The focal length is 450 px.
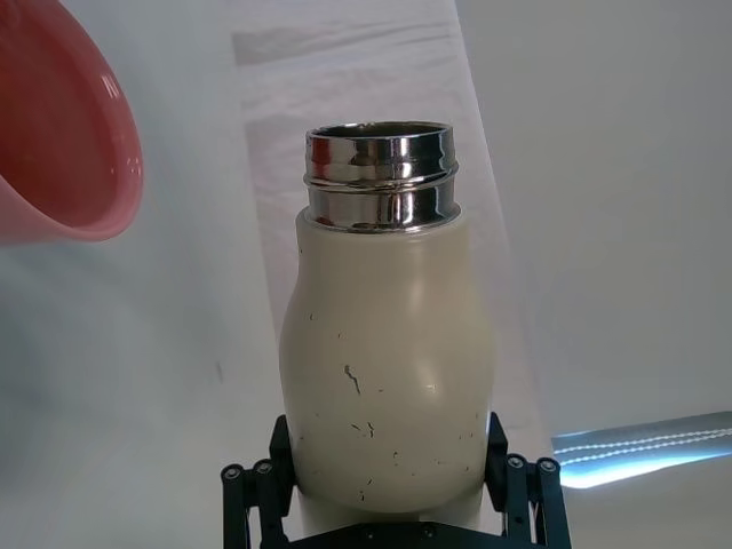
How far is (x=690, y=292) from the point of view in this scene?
0.670 metres

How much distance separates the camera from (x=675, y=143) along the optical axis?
64.3 cm

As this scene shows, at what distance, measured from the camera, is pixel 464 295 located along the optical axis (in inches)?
5.05

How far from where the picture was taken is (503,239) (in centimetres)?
58.8

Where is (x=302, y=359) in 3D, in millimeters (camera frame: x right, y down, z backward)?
(-20, 23, -132)

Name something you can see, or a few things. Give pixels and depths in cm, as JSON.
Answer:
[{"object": "cup lid", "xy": [57, 137], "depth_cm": 14.4}, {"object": "thermos", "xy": [389, 390], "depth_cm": 12.3}]

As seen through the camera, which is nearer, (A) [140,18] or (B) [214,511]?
(B) [214,511]

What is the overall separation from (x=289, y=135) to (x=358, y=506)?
1.851ft

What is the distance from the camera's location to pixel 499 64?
2.109 ft

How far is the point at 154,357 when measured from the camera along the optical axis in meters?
0.281

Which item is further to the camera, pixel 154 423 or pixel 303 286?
pixel 154 423

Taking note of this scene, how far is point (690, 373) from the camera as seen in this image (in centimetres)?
69.4

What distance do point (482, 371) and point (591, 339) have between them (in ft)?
2.116

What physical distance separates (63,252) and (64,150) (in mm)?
94

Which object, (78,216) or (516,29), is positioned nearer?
(78,216)

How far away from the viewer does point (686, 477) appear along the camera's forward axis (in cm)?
72.8

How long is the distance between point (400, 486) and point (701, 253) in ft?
2.363

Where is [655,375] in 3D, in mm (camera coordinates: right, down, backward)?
(448, 148, -700)
